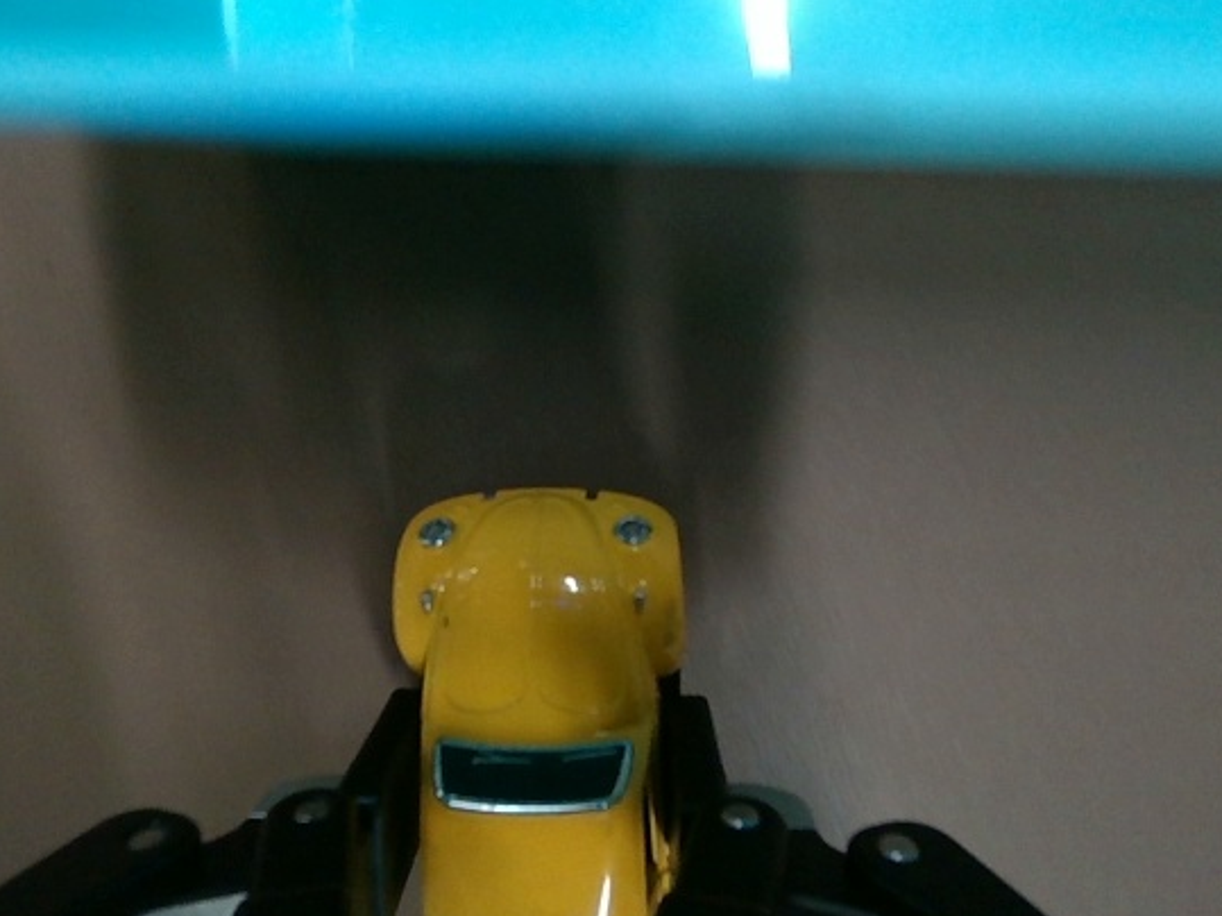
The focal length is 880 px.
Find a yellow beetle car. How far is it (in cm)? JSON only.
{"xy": [538, 597], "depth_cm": 13.5}
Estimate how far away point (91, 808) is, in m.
0.184
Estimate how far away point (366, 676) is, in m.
0.175
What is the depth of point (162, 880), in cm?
10.4
